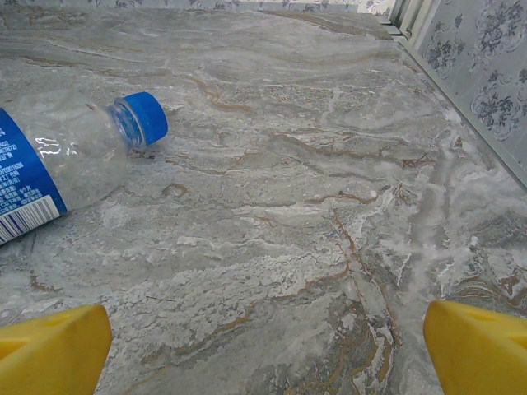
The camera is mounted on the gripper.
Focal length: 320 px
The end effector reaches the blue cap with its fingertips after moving 7 centimeters left, 4 centimeters up and 12 centimeters forward.
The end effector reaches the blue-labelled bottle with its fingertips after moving 10 centimeters left, 3 centimeters up and 8 centimeters forward.
